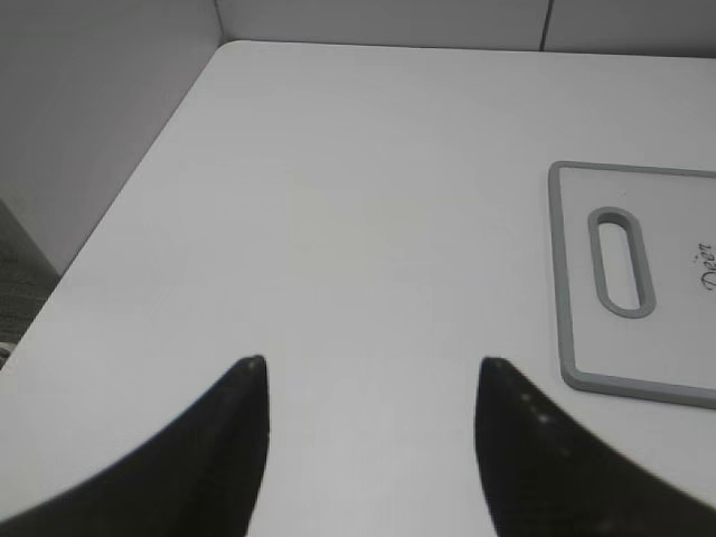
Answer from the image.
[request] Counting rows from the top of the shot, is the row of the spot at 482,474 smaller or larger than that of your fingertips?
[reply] larger
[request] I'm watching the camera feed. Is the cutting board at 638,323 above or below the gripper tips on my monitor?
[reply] above
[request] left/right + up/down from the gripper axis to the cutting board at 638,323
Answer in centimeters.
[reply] 19.1 to the right, 11.2 down
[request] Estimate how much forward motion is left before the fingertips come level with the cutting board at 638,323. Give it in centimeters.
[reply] 24.7
